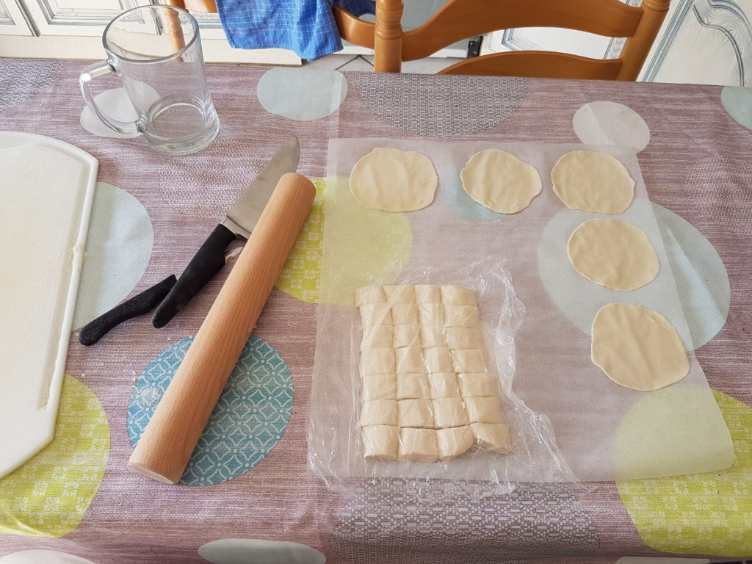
distance from camera to the beige dough @ (637,347): 30.4 inches
depth reading for the clear plastic wrap: 29.1 inches
measured depth of the wooden rolling pin: 29.0 inches
estimated depth of the sheet of parchment paper @ (549,316): 31.3 inches
Distance (the wooden rolling pin @ (223,335), the small knife @ (228,233)): 5.5 inches
